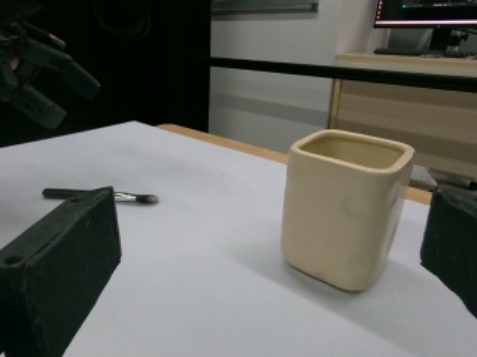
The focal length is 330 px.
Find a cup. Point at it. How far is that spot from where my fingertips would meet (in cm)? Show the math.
Where the fingertips would meet: pixel (266, 196), depth ~ 11.2 cm
Cup: pixel (349, 167), depth ~ 21.4 cm
Forward = object depth - fingertip depth = 21.4 - 11.2 = 10.2 cm
Right of the fingertips ~ 6.3 cm
Down from the fingertips ~ -1.4 cm
Distance = sqrt(forward**2 + right**2 + down**2) = sqrt(10.2**2 + 6.3**2 + (-1.4)**2) = 12.1 cm
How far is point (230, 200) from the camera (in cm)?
39.6
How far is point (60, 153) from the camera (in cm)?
53.3
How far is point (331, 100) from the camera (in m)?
1.494
